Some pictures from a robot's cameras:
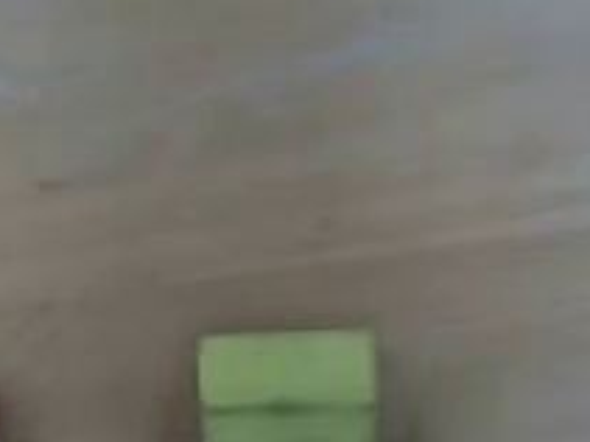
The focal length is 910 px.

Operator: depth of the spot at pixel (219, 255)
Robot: 96 mm
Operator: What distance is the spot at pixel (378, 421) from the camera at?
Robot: 103 mm
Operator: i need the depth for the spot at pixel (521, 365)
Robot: 103 mm
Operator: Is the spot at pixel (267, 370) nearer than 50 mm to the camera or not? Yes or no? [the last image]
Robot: no
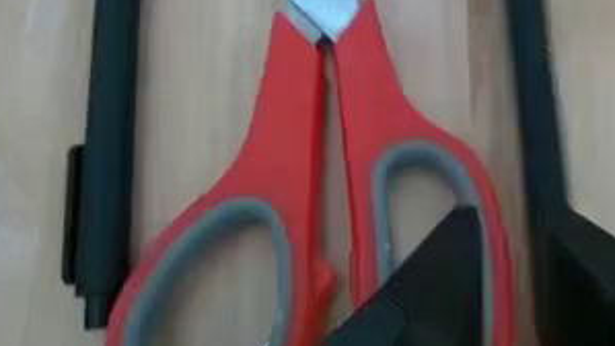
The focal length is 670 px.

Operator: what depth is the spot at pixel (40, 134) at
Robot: 161 mm
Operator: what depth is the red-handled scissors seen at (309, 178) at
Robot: 140 mm
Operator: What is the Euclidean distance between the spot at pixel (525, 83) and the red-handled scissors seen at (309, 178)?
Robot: 51 mm
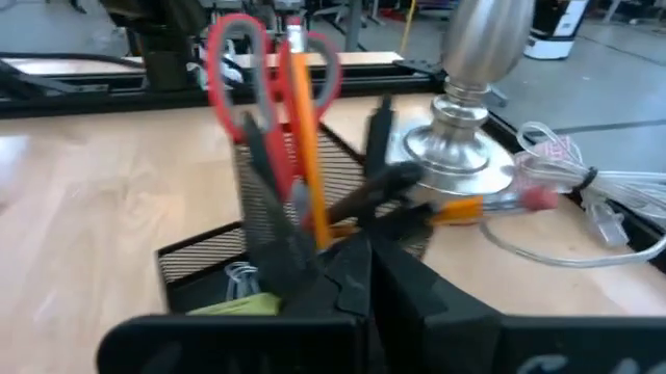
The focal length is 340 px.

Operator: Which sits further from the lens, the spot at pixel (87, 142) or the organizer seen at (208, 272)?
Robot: the spot at pixel (87, 142)
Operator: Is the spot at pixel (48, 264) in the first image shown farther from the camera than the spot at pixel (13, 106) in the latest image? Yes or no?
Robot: no
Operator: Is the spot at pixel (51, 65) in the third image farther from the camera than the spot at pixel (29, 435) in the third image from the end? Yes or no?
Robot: yes
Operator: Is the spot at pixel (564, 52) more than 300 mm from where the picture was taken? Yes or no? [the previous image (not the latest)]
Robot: no
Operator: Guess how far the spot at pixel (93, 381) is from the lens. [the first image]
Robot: 98 mm
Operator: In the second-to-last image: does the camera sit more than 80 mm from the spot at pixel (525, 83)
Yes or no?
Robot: yes
